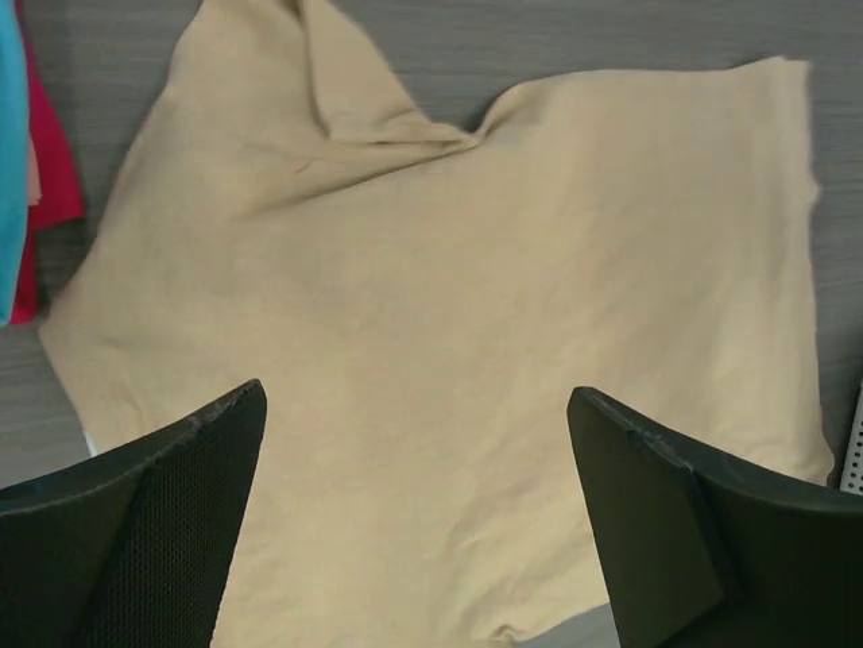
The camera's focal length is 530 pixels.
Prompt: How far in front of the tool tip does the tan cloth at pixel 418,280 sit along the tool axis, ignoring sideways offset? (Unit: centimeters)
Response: ~18.7 centimeters

